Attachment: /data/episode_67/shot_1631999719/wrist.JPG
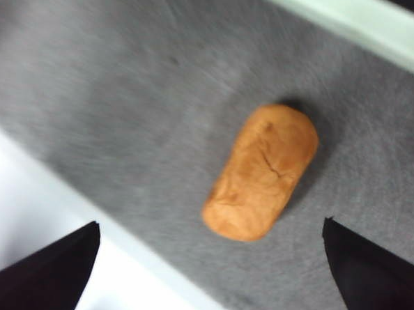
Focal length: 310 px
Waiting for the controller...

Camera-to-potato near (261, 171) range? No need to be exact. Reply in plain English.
The distance from the camera to the potato near (261, 171) is 18 centimeters.

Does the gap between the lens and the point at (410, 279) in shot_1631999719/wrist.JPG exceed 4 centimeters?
yes

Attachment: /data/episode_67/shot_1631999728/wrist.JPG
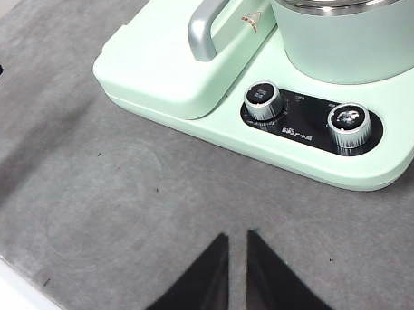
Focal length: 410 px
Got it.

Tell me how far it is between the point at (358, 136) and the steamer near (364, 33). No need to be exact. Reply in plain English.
The real-world distance between the point at (358, 136) and the steamer near (364, 33) is approximately 8 centimeters.

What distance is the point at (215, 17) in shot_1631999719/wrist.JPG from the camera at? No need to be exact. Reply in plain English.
From the lens, the point at (215, 17) in shot_1631999719/wrist.JPG is about 23 centimeters away.

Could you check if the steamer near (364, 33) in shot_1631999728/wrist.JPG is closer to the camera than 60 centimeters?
yes

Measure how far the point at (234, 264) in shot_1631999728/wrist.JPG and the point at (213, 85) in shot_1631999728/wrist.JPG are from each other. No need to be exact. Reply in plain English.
A straight line from the point at (234, 264) in shot_1631999728/wrist.JPG to the point at (213, 85) in shot_1631999728/wrist.JPG would be 17 centimeters long.

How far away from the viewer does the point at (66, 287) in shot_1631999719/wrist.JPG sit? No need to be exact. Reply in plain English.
In camera coordinates, the point at (66, 287) in shot_1631999719/wrist.JPG has a depth of 10 centimeters.

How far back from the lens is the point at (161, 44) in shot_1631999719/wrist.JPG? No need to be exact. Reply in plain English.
The point at (161, 44) in shot_1631999719/wrist.JPG appears at a camera distance of 25 centimeters.

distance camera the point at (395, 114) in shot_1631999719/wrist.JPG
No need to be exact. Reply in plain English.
The camera depth at the point at (395, 114) in shot_1631999719/wrist.JPG is 20 centimeters.

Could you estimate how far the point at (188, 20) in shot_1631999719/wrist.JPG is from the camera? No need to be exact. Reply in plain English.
The distance between the lens and the point at (188, 20) in shot_1631999719/wrist.JPG is 24 centimeters.

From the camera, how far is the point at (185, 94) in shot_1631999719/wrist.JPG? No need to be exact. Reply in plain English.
The camera's distance to the point at (185, 94) in shot_1631999719/wrist.JPG comes out to 24 centimeters.

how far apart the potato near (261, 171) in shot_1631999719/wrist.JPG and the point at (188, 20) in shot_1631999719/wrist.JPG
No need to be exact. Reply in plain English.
Between the potato near (261, 171) in shot_1631999719/wrist.JPG and the point at (188, 20) in shot_1631999719/wrist.JPG, the distance is 14 centimeters.

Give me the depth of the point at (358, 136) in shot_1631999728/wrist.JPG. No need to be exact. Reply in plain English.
The point at (358, 136) in shot_1631999728/wrist.JPG sits 32 centimeters from the camera.

